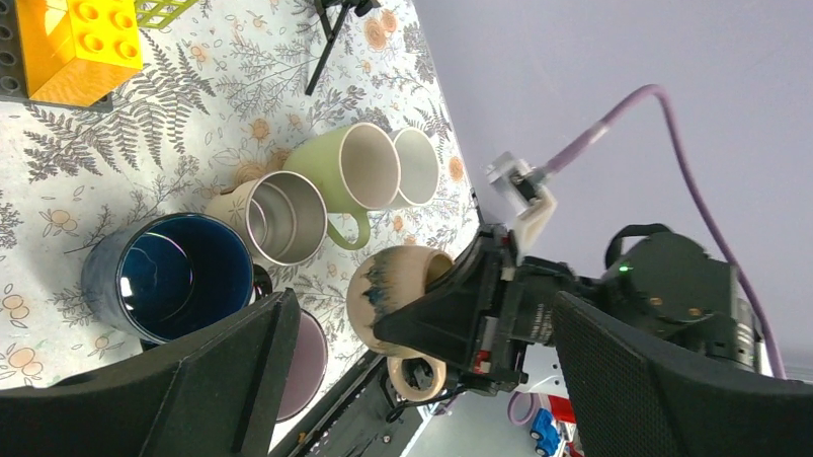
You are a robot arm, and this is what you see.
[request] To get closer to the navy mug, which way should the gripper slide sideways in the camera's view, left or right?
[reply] left
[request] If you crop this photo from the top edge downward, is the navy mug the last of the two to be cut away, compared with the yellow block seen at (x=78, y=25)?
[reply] yes
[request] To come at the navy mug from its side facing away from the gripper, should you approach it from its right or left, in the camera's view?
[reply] left
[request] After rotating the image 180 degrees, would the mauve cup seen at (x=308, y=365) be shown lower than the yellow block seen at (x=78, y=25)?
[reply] no
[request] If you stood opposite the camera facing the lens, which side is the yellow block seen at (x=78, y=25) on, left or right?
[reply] right
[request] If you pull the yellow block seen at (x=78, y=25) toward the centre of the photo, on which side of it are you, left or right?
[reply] right
